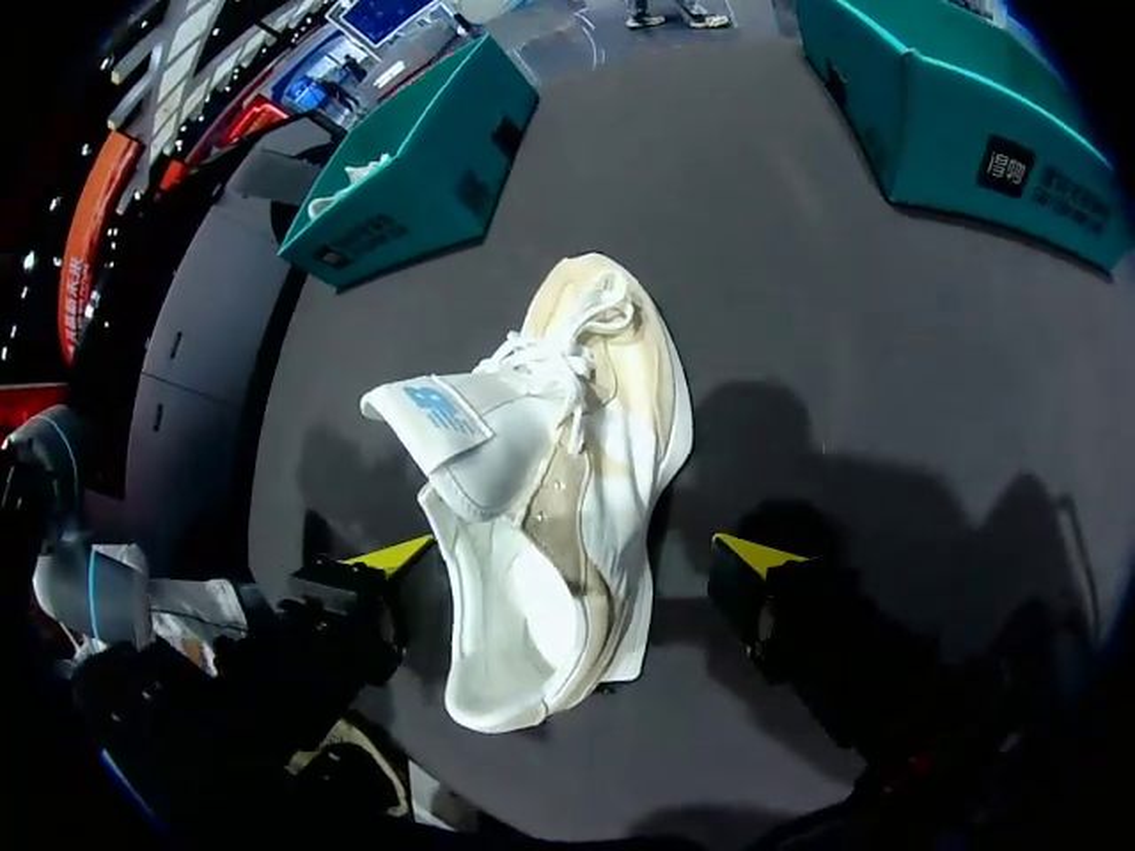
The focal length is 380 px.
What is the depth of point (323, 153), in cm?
182.6
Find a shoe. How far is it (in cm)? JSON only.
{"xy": [550, 447], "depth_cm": 15.3}
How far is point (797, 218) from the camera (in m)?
0.224
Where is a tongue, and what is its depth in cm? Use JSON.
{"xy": [474, 433], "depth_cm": 12.5}
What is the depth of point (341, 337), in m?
0.491
